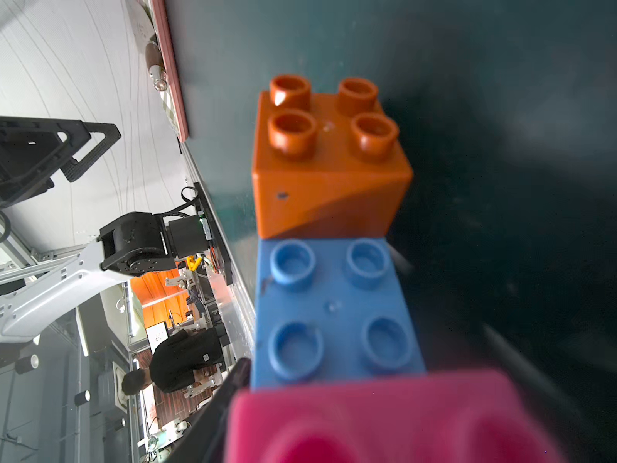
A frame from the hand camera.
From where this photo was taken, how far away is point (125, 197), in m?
Its depth is about 0.702 meters.

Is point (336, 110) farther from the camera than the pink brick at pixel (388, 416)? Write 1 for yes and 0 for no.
1

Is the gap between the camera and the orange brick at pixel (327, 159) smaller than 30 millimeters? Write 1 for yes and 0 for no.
0

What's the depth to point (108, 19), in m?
Estimated at 0.438 meters.

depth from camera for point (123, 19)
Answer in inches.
17.6 inches, roughly.

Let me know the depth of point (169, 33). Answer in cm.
The depth is 34.4 centimeters.

